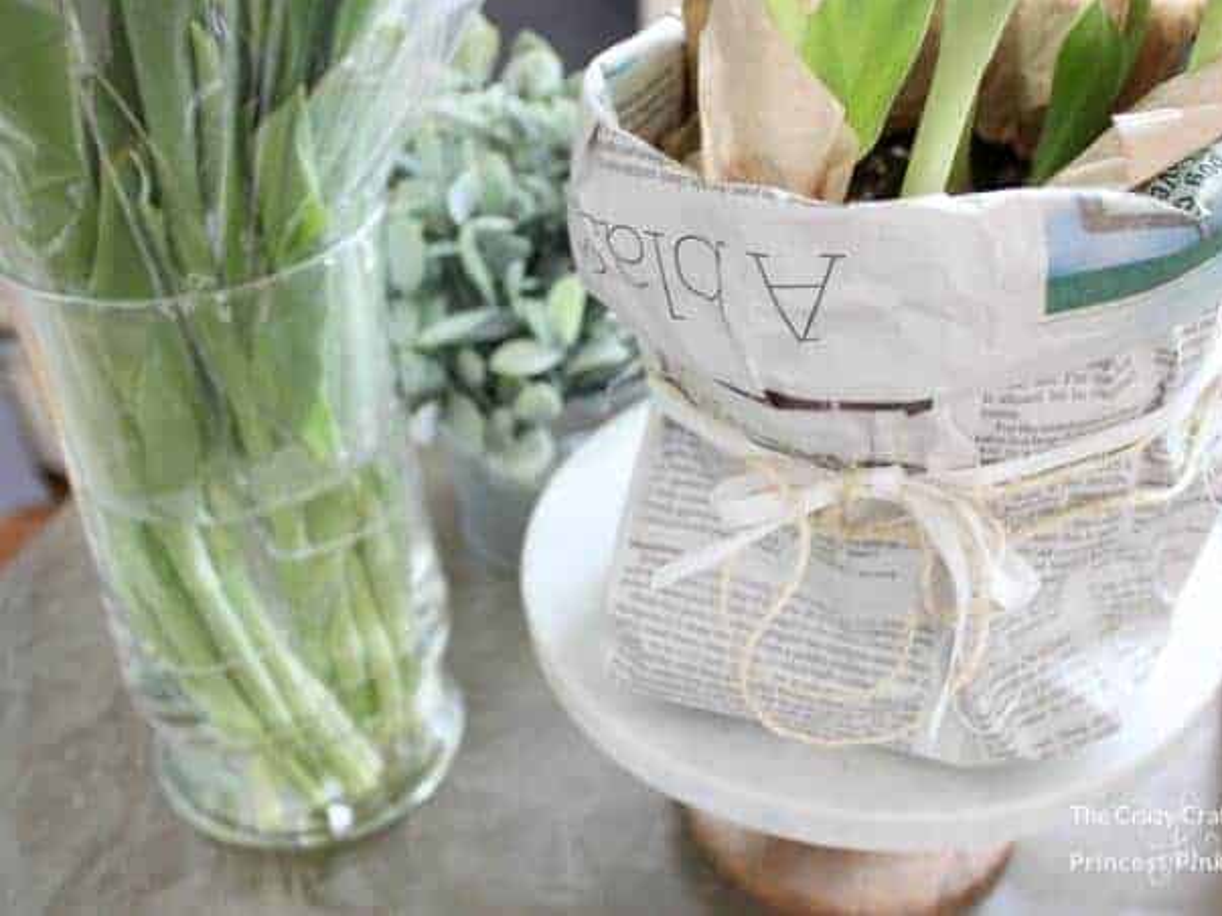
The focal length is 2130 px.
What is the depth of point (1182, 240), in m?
0.491
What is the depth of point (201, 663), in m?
0.627
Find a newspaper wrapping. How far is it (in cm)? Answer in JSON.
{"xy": [917, 428], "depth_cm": 51.5}
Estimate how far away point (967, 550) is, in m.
0.528
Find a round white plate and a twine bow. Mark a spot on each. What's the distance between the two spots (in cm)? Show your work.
Round white plate: pixel (813, 773), depth ~ 57.7 cm
Twine bow: pixel (923, 517), depth ~ 52.9 cm
Gap in the image plane ~ 7.5 cm
Depth gap = 57.7 - 52.9 = 4.8 cm
Total distance = sqrt(gap in the image plane**2 + depth gap**2) = sqrt(7.5**2 + 4.8**2) = 8.9 cm
